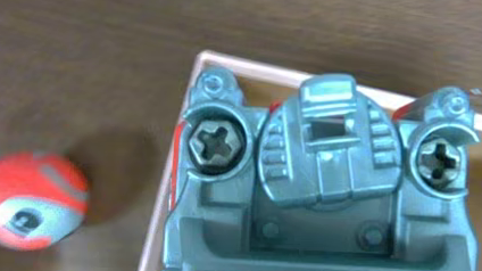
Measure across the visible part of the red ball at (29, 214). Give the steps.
Real size ≈ 5.8 cm
Edges: (29, 153), (29, 249)
Size in the image = 249 − 153 = 96 px
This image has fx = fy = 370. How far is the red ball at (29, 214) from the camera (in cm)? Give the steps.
Distance = focal length × real size / size in the image = 370 × 5.8 / 96 = 22.4 cm
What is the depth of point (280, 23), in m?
0.274
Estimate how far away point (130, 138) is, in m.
0.268
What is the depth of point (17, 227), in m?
0.208
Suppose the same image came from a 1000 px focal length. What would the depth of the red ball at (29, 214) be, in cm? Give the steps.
Distance = focal length × real size / size in the image = 1000 × 5.8 / 96 = 60.4 cm
